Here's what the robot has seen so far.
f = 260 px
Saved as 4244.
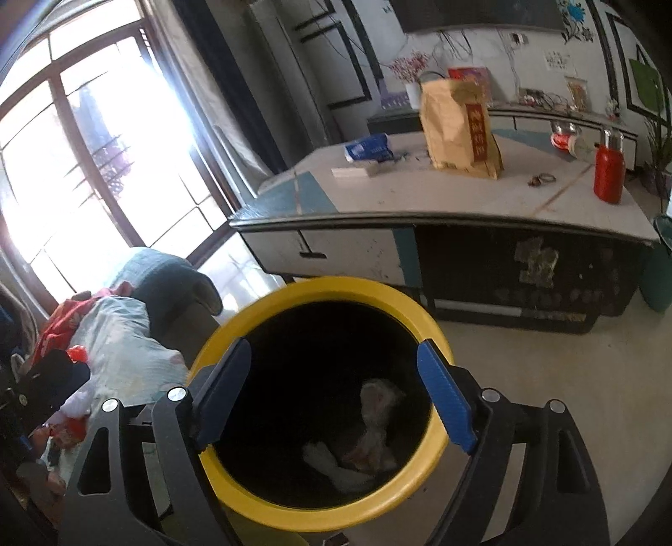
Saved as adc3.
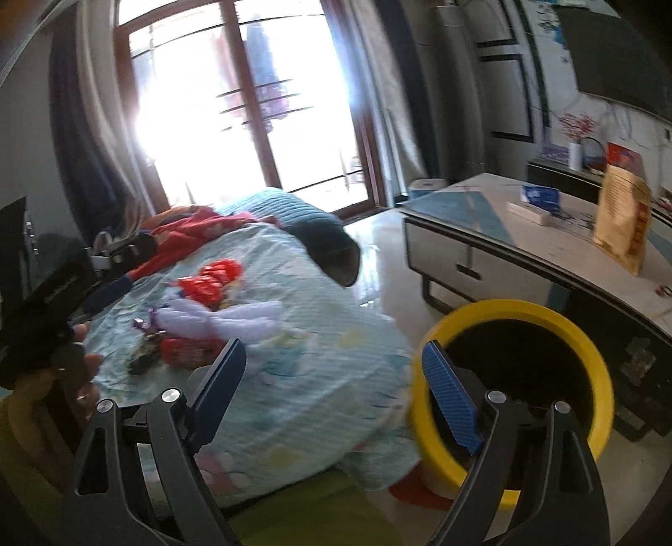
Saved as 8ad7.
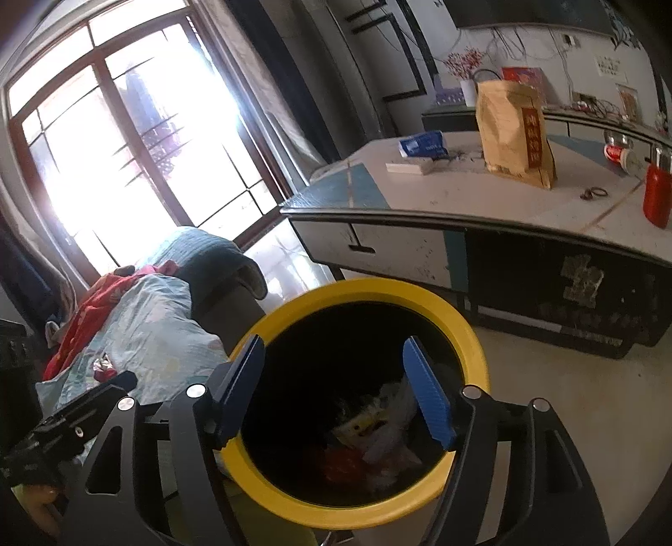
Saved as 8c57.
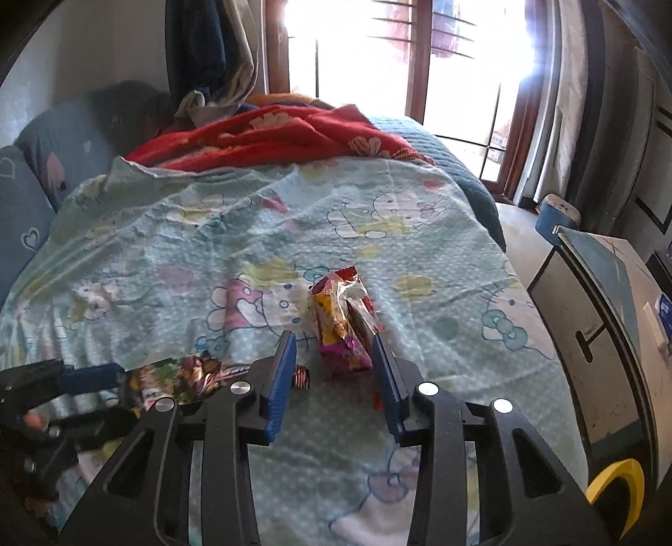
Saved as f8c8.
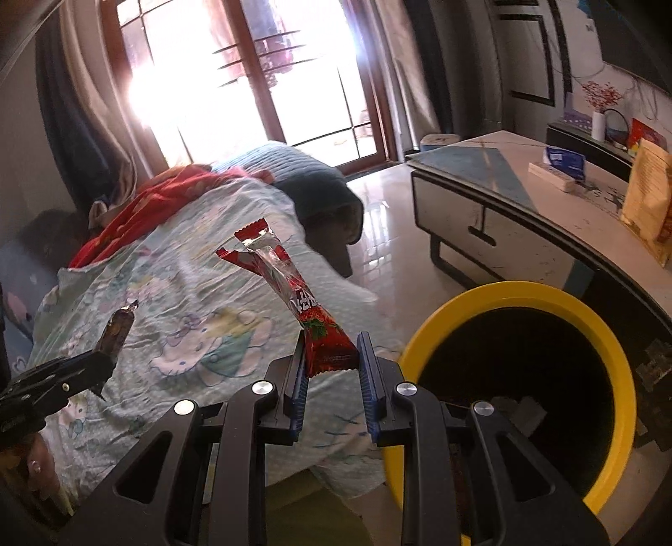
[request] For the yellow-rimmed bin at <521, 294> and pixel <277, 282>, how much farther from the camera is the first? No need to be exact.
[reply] 9 cm.
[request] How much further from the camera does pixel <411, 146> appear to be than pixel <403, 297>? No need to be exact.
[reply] 82 cm.
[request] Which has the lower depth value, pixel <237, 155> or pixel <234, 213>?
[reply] Pixel <234, 213>.
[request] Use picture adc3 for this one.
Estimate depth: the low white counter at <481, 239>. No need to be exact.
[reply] 65 cm.
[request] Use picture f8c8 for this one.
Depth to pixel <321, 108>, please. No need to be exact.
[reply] 158 cm.
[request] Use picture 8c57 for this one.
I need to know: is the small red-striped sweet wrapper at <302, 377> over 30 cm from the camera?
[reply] No.
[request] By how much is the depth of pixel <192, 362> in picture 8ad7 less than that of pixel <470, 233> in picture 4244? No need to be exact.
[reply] 22 cm.
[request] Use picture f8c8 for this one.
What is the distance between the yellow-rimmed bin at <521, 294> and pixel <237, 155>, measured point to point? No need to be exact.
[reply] 155 cm.
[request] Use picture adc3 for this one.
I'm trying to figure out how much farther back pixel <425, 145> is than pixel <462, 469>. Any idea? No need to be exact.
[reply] 160 cm.
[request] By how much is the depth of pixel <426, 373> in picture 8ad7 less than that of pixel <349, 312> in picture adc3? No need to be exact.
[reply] 21 cm.
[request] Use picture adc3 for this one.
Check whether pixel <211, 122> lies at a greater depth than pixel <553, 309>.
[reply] Yes.
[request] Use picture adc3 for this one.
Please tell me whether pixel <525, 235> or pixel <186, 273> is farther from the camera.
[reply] Pixel <525, 235>.
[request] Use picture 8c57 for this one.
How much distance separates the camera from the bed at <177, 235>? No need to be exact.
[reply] 26 cm.
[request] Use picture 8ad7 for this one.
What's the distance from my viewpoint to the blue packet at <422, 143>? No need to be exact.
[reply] 75 cm.
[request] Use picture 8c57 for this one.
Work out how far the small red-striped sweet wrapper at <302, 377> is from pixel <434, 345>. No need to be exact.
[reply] 9 cm.
